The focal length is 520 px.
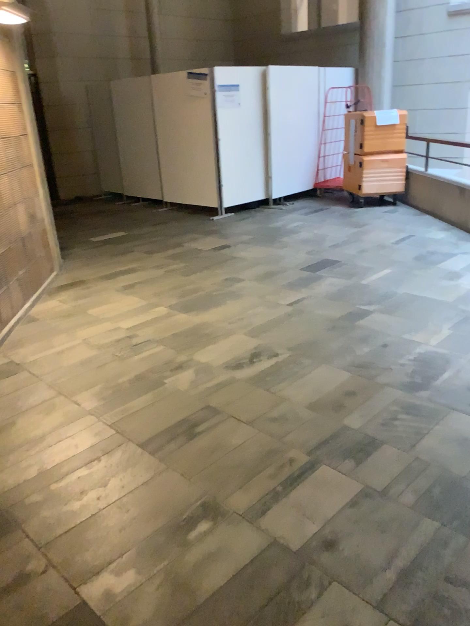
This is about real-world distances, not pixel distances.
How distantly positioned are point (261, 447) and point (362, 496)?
512mm

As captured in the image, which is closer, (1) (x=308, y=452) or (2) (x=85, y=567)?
(2) (x=85, y=567)

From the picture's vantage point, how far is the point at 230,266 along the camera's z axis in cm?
498

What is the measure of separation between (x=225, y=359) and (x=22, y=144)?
245cm

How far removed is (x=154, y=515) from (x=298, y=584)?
0.61 meters

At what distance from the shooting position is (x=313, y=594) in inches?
64.8

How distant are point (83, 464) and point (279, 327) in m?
1.72

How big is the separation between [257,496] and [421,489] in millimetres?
646

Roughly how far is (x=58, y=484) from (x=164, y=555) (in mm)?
633

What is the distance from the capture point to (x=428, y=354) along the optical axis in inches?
123

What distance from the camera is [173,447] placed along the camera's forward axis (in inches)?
94.6

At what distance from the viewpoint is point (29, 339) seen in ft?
12.0

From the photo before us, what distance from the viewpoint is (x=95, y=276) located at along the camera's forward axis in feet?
16.1

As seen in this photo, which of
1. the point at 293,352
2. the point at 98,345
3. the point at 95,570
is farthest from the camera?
the point at 98,345

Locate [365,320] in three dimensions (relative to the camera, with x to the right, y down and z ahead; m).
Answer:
(0.92, 0.10, 3.64)

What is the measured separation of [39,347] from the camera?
353 centimetres

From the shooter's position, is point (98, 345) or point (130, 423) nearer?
point (130, 423)

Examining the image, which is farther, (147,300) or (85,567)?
(147,300)

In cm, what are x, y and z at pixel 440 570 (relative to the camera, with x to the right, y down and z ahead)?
(68, 87, 171)

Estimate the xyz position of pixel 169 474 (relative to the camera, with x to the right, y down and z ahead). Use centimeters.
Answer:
(-28, 72, 222)

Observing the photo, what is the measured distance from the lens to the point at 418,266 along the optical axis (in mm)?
4672

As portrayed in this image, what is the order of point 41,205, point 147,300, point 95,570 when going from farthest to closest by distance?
point 41,205 → point 147,300 → point 95,570

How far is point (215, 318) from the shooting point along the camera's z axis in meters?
3.85
